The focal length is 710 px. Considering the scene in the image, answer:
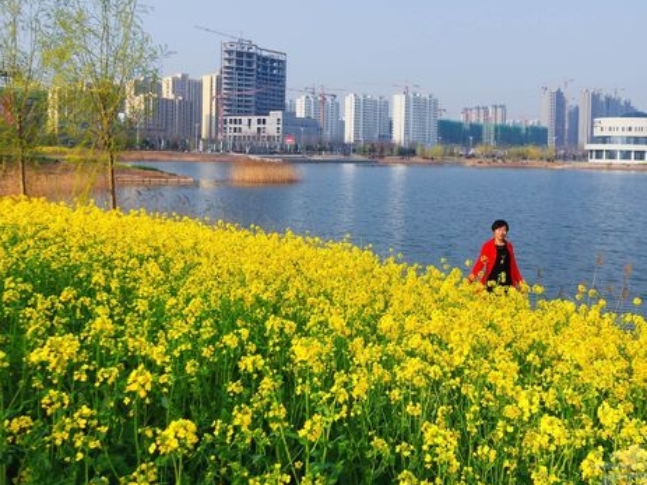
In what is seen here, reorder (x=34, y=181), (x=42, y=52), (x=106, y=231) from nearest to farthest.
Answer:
(x=106, y=231), (x=42, y=52), (x=34, y=181)

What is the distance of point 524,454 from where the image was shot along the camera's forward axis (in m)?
4.32

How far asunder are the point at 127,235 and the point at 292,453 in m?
7.68

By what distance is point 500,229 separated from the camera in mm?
11176

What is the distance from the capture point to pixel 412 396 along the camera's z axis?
529 centimetres

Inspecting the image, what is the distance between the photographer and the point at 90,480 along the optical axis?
4044 millimetres

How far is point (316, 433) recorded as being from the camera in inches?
155

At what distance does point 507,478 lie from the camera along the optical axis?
430cm

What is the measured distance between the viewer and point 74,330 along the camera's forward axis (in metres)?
6.42

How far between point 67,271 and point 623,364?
6.06m

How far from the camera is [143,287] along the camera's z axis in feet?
24.6

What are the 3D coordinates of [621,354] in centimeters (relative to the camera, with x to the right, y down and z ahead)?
(296, 111, 700)

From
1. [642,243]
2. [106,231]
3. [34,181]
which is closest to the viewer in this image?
[106,231]

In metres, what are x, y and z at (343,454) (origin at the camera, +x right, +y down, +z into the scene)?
(0.13, 1.32, 4.49)

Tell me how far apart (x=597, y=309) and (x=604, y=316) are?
61cm

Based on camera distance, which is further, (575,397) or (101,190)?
(101,190)

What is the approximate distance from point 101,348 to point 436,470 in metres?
2.60

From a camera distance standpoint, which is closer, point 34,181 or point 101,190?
point 34,181

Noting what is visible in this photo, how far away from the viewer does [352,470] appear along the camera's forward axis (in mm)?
4276

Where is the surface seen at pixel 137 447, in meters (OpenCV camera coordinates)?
(-1.01, 1.11, 3.97)

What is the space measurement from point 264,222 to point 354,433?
92.2ft

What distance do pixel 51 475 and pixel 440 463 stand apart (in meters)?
2.10

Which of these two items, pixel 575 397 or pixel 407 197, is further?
pixel 407 197
